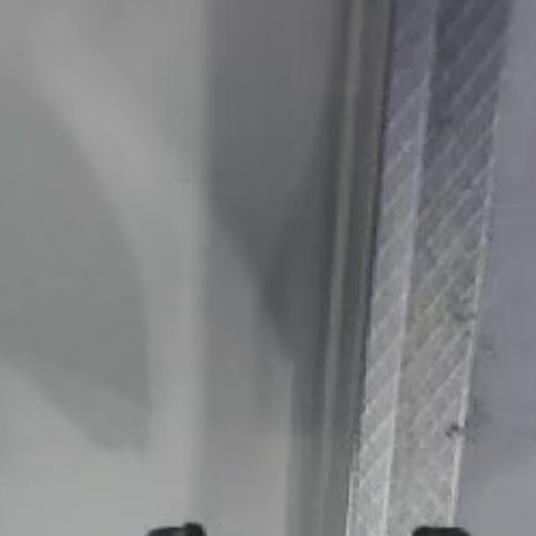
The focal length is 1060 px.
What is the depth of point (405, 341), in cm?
13.1
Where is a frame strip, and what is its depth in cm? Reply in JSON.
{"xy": [429, 276], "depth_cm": 12.9}
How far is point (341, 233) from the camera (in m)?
0.128
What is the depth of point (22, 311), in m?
0.123
